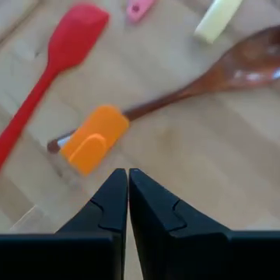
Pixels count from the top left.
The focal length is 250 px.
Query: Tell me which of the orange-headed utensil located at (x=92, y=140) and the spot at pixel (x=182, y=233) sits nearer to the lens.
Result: The spot at pixel (x=182, y=233)
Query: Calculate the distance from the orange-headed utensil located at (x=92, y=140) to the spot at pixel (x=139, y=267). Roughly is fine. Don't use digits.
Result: One hundred sixteen millimetres
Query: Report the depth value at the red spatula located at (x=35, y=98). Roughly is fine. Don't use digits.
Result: Two hundred twenty-four millimetres
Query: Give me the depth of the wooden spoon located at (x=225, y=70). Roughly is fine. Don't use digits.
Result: Two hundred sixteen millimetres
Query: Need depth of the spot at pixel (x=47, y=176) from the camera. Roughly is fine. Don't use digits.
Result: Two hundred twenty-two millimetres
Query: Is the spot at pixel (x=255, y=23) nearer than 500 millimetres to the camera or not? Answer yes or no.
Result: Yes
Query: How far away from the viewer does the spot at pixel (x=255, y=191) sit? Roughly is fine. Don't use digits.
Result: Two hundred eighteen millimetres
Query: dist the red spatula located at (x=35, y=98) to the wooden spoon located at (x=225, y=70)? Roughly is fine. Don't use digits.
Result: One hundred sixty-seven millimetres
